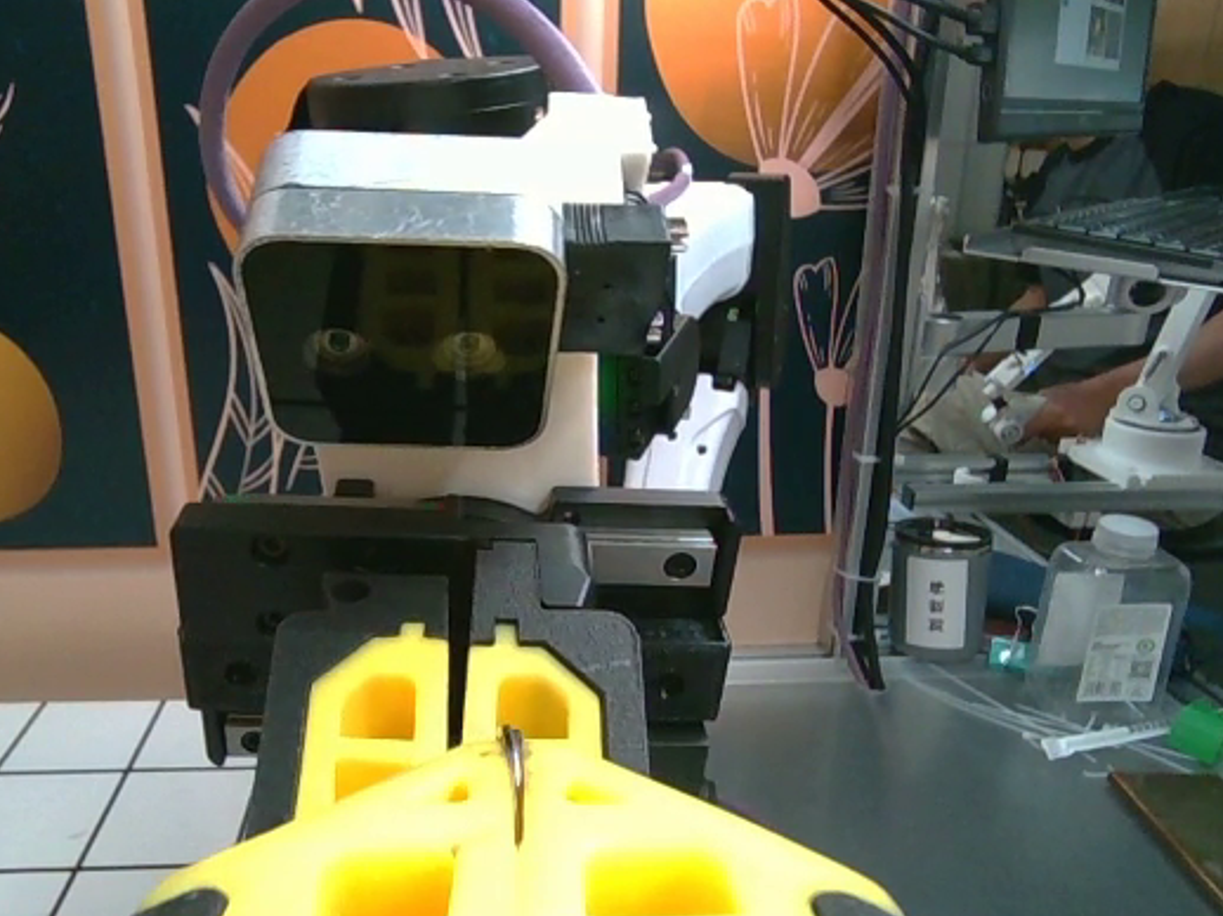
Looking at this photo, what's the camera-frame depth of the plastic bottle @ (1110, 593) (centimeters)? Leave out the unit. 72.7
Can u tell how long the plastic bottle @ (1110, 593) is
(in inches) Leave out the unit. 6.1
